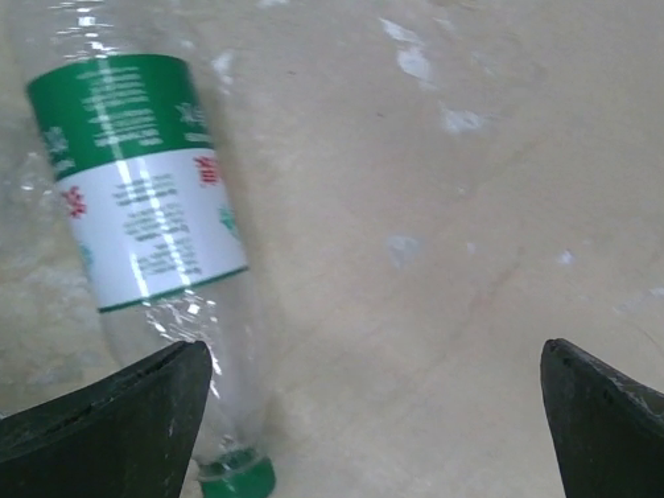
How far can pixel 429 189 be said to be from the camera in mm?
280

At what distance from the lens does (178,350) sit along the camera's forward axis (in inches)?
5.29

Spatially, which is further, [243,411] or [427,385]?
[427,385]

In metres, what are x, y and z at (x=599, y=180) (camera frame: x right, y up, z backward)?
(0.137, 0.035, -0.277)

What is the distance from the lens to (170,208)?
8.92 inches

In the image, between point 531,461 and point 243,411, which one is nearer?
point 243,411

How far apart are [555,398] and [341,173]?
0.175 meters

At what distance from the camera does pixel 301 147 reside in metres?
0.282

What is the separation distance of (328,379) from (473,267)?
0.304 feet

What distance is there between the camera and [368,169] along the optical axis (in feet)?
0.922

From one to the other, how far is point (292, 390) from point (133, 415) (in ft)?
0.605

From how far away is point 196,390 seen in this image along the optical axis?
5.66 inches

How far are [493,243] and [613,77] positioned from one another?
0.342 feet

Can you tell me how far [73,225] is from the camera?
0.762 feet

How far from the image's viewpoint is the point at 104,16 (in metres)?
0.224

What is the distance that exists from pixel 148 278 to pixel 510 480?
207 millimetres

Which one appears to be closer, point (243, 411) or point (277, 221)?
point (243, 411)

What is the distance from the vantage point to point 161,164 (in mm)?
226

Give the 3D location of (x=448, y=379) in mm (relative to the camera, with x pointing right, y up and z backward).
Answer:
(60, -67, -286)

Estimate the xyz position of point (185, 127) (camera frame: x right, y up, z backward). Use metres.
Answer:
(-0.057, 0.048, -0.235)

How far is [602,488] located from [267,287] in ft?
0.677
